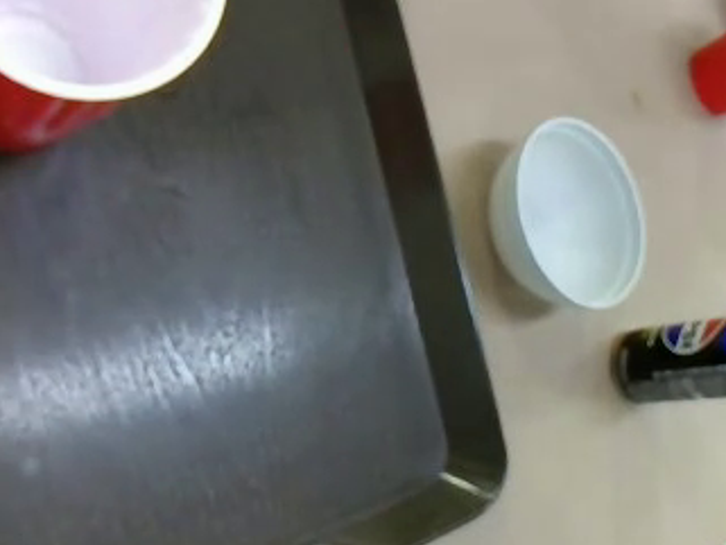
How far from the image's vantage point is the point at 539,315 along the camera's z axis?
19.57 inches

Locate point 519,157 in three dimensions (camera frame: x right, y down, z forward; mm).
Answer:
(88, -66, 456)

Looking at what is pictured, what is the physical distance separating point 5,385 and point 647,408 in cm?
41.9

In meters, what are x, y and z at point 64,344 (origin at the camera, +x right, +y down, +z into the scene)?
(-0.127, 0.030, 0.333)

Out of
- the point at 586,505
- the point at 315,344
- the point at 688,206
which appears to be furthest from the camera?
the point at 688,206

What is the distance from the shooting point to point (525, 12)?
536 mm

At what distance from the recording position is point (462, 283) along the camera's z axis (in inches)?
17.04

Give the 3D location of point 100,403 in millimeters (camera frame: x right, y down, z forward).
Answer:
(-113, 55, 338)

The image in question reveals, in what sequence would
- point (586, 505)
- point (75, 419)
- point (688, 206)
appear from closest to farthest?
point (75, 419) → point (586, 505) → point (688, 206)

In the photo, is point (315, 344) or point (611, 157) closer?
point (315, 344)

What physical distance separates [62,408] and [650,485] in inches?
15.68

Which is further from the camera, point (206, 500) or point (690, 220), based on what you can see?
point (690, 220)

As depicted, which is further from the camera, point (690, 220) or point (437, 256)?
point (690, 220)

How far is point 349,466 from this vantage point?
1.340 feet

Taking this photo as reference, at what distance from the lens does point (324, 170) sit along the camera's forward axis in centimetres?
42.7

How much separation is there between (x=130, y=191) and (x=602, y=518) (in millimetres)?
358

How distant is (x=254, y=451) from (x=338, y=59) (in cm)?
21.4

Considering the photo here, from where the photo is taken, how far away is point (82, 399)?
1.095 feet

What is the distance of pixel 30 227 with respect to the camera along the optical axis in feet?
1.09

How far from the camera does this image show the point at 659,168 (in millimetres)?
596

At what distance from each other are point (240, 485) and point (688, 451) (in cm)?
35.9

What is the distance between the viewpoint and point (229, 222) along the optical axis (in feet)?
1.28

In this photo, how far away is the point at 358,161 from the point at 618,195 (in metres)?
0.18
